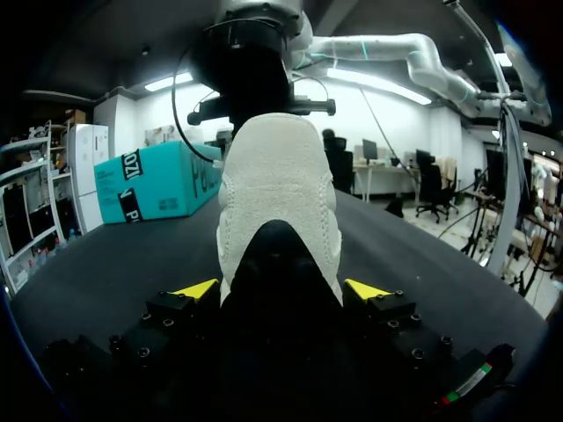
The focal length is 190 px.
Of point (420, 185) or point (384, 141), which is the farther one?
point (384, 141)

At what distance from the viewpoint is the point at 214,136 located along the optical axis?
2.744 metres

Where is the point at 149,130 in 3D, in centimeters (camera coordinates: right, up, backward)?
(-256.6, 165.6, -265.5)

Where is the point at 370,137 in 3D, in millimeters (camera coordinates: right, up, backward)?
(1798, 1585, -3226)

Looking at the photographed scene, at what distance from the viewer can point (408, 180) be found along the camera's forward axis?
3507 millimetres

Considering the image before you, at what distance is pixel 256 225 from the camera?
77 millimetres

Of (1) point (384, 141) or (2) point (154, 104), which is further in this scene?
(1) point (384, 141)

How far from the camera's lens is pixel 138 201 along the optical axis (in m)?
0.320

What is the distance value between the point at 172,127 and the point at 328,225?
370.1cm

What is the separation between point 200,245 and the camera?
22.4cm

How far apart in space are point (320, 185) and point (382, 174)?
4.014 meters

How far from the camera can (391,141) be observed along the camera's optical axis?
10.804 feet

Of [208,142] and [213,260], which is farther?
[208,142]

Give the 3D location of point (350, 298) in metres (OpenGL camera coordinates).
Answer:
(0.036, -0.043, -0.085)

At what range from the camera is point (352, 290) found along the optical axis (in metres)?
0.085

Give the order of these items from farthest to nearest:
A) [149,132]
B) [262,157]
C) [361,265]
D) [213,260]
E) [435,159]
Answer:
[149,132] > [435,159] > [213,260] > [361,265] > [262,157]

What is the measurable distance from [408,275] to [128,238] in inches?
15.74

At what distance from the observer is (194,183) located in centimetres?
39.1

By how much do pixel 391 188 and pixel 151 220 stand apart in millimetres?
4189

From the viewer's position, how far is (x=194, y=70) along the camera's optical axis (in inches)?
3.93

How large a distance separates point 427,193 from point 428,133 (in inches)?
86.59

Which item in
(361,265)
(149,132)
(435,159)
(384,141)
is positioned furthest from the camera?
(384,141)
